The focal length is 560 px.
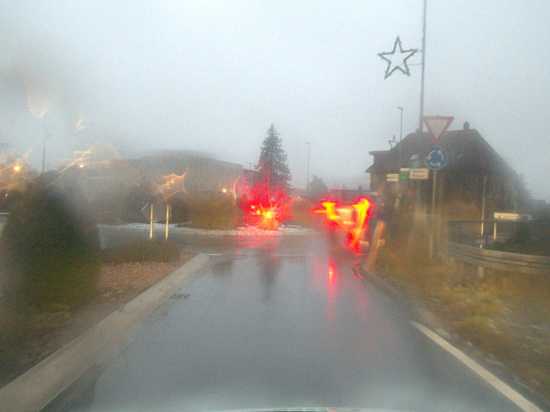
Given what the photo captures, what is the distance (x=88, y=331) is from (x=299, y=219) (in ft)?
80.1

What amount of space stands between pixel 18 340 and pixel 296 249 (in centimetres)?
2545

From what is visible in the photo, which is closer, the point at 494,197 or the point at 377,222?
the point at 377,222

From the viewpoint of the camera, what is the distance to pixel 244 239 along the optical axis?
24188 mm

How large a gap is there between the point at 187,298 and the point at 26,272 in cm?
273

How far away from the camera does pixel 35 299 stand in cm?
696

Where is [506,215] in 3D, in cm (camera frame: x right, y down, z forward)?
(1263, 50, 2992)

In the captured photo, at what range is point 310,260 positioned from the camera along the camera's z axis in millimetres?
30170

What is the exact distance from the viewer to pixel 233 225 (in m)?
25.1

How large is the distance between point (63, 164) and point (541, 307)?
6898 mm

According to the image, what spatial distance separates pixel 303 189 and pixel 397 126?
49.4 meters

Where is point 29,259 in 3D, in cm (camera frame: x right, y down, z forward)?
(-297, 62, 679)

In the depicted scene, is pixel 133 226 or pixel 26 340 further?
pixel 133 226

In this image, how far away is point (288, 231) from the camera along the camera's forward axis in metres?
25.4

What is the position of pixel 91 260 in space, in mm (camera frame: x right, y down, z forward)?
(-2330, 663, 7122)

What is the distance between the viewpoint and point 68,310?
22.7ft

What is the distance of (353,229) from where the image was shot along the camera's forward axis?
20889 millimetres

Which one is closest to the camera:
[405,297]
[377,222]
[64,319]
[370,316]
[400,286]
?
[64,319]

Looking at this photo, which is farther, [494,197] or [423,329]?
[494,197]

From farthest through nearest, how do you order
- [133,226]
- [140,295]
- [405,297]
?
[133,226] > [405,297] > [140,295]

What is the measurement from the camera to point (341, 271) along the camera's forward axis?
21.2 m

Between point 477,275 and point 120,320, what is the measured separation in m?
6.92

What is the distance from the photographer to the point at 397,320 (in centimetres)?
753
